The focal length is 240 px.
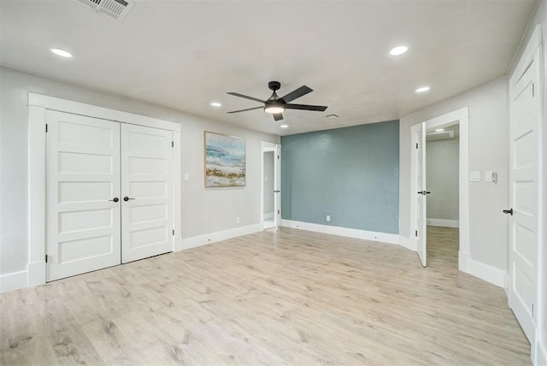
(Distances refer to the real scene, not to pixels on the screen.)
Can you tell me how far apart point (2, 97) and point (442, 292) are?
5439 mm

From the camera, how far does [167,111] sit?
4297 millimetres

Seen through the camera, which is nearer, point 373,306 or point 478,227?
point 373,306

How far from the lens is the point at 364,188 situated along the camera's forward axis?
213 inches

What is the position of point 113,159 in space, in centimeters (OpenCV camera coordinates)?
(-237, -35, 362)

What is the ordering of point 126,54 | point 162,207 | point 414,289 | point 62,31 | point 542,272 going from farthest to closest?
point 162,207 → point 414,289 → point 126,54 → point 62,31 → point 542,272

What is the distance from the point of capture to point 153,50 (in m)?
2.35

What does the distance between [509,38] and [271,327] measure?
3.25 metres

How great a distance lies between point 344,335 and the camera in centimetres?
201

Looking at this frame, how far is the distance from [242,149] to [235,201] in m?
1.21

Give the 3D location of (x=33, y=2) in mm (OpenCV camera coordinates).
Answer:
(-1698, -1274, 1732)

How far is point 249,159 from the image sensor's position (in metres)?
5.90

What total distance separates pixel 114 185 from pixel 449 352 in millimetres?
4270

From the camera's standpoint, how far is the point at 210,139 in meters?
5.00

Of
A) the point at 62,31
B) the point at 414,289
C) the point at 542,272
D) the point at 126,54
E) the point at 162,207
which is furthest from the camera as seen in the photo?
the point at 162,207

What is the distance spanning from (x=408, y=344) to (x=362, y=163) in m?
4.01

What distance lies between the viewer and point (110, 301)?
259 cm

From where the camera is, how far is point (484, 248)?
3.17 m

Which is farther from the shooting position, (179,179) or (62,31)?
(179,179)

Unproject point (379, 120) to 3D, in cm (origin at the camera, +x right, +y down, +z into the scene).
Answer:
(219, -129, 504)

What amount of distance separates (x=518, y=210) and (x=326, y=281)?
2.04 m

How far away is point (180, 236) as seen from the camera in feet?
14.7

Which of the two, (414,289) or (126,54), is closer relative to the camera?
(126,54)
